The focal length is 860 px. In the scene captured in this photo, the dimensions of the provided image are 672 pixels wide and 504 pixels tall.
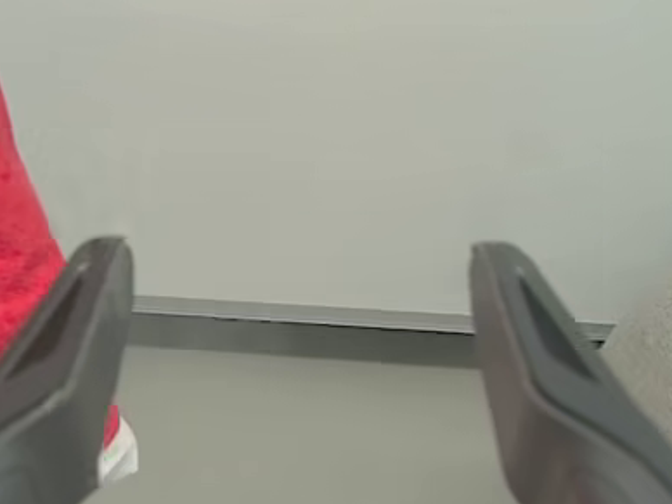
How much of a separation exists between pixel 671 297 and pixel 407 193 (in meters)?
0.314

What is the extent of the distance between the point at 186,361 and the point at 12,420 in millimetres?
785

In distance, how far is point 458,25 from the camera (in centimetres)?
64.6

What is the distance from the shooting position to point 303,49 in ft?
2.171

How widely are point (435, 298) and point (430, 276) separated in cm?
2.5

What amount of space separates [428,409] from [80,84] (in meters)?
0.427

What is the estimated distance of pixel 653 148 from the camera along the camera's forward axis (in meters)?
0.695

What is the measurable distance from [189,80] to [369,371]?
341mm

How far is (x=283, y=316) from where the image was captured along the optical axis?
80.7cm

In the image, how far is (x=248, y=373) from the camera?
2.753ft

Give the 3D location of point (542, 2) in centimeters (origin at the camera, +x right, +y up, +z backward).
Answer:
(15.4, 18.6, -63.5)

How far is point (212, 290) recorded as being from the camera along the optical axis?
0.794 metres

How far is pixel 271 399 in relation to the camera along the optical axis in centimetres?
80.7

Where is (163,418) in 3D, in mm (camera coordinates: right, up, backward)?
(-159, -153, -783)

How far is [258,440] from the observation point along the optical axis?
765mm

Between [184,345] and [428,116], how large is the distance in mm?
356

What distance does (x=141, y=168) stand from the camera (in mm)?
727

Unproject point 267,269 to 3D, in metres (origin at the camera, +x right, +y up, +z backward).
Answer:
(-0.063, -0.016, -0.779)
